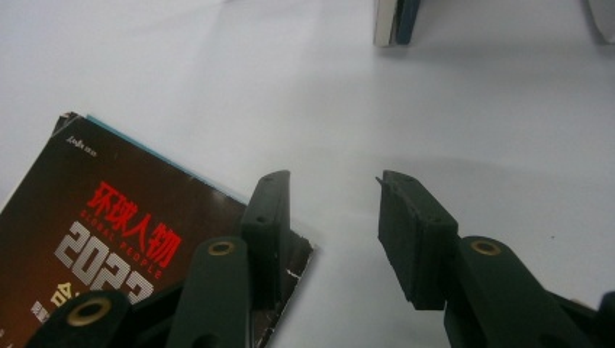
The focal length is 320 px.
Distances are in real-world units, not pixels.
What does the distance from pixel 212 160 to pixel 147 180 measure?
41 mm

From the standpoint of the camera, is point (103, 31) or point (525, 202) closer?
point (525, 202)

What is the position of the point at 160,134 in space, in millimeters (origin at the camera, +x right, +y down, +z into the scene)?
(-93, -26, 200)

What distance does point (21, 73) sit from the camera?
28.7cm

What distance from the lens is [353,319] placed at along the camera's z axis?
0.405 ft

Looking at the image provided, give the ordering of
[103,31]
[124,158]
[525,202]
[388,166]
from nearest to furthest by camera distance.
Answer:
[525,202] → [388,166] → [124,158] → [103,31]

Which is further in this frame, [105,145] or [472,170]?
[105,145]

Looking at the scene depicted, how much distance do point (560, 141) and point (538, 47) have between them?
47mm

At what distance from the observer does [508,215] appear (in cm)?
12.1

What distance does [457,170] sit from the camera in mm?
133

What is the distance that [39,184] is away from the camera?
0.696 feet

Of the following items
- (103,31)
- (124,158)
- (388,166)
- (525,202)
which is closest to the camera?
(525,202)

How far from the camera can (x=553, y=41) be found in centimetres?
13.9

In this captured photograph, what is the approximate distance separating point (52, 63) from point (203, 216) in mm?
237

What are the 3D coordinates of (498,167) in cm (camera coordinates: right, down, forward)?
(7.8, -0.3, 12.8)

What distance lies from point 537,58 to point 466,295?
0.425 ft

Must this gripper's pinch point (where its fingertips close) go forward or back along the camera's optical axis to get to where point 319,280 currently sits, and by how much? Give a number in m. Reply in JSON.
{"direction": "forward", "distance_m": 0.021}

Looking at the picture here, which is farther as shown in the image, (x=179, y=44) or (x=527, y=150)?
(x=179, y=44)

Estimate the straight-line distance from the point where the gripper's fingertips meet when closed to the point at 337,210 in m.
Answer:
0.033

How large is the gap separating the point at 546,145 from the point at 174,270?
174mm

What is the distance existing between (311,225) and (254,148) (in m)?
0.055

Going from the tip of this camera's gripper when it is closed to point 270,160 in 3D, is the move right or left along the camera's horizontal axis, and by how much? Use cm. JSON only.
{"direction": "left", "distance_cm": 2.8}

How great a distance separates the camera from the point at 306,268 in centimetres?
13.7

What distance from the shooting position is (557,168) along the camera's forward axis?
0.398 feet

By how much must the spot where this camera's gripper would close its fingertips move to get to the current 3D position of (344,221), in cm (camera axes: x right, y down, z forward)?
(0.8, 1.4, 2.9)

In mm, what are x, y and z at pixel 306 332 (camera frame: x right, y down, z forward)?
(0, 64, 127)

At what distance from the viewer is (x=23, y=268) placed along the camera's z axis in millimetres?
190
